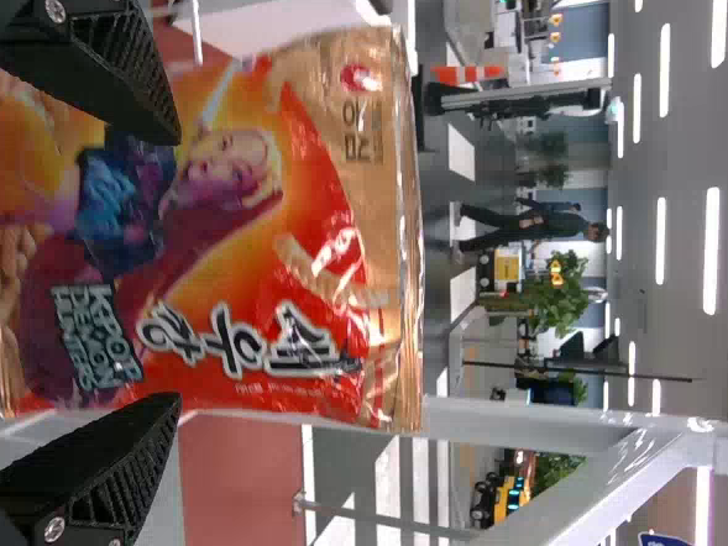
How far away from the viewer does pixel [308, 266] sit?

About 0.189 metres.

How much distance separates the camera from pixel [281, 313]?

About 0.192 metres.

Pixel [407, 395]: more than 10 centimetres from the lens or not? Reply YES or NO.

YES.

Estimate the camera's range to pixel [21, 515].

About 0.089 metres.

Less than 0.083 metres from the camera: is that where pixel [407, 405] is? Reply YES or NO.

NO.

